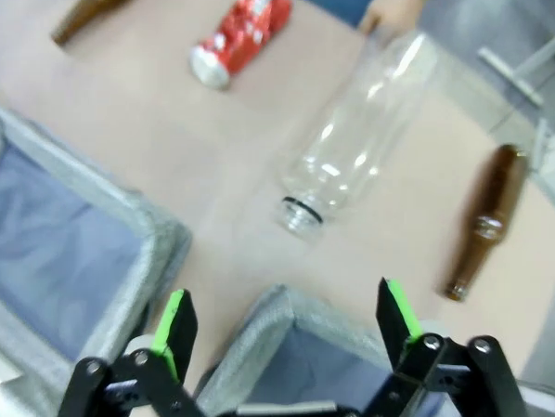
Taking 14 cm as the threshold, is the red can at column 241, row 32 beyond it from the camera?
Yes
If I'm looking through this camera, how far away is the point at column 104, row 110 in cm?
32.4 cm
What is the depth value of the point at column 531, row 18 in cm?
148.8 cm
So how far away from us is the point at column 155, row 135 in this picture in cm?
32.7 cm
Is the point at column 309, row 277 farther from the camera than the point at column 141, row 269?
Yes
